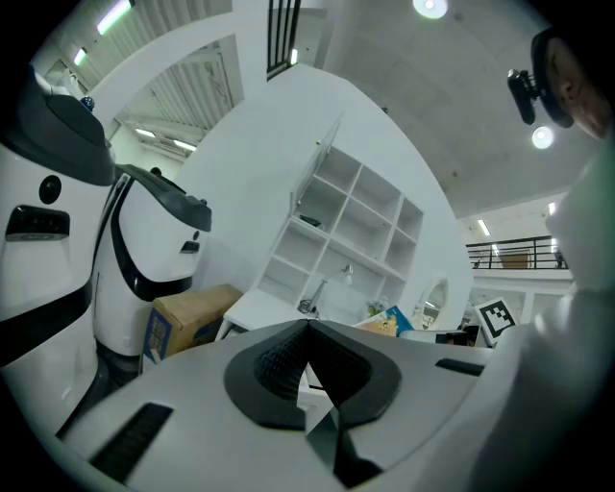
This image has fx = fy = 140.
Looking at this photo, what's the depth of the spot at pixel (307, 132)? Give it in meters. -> ~1.168 meters
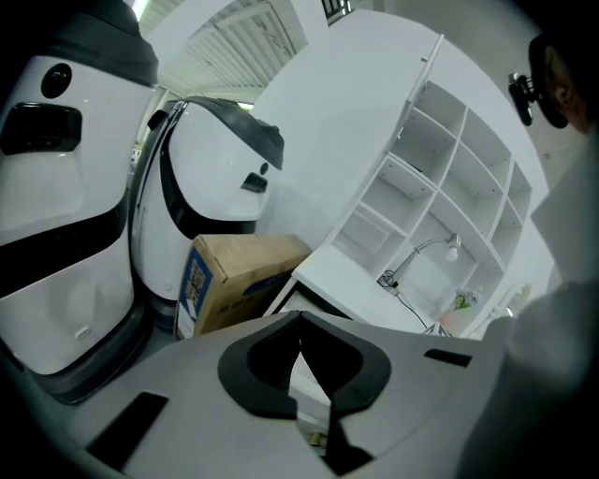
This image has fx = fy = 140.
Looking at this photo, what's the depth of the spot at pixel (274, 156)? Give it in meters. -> ~0.551 meters
